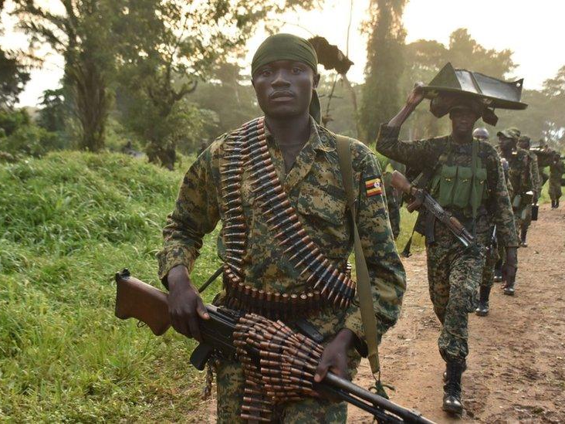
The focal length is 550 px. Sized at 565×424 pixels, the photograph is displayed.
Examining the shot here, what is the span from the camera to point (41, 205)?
856 cm

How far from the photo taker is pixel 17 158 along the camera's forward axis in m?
19.1

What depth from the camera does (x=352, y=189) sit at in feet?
7.35

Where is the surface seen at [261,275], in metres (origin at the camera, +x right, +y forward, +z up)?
(-0.09, 2.25, -0.26)

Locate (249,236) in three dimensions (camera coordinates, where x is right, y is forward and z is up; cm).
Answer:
(-14, 229, -10)

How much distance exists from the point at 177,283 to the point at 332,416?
2.66 ft

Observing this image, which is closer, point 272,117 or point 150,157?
point 272,117

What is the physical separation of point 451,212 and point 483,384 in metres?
1.50

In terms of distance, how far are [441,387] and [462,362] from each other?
543 millimetres

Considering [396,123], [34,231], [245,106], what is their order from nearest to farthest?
[396,123], [34,231], [245,106]

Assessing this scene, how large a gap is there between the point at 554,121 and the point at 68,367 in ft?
231

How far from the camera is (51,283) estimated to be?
20.9 feet

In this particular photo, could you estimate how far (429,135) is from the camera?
32002mm

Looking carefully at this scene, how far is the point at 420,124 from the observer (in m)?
42.6

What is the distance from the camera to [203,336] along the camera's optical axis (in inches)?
90.0

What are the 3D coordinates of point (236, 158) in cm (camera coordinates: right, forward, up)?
(-20, 240, 23)

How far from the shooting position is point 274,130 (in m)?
2.41

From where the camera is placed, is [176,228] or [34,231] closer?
[176,228]

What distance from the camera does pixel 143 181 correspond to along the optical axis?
11.7 metres

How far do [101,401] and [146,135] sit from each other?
17656 mm

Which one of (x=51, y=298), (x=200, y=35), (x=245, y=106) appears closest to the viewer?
(x=51, y=298)

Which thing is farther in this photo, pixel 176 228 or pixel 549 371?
pixel 549 371

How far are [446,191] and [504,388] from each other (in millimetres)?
1734
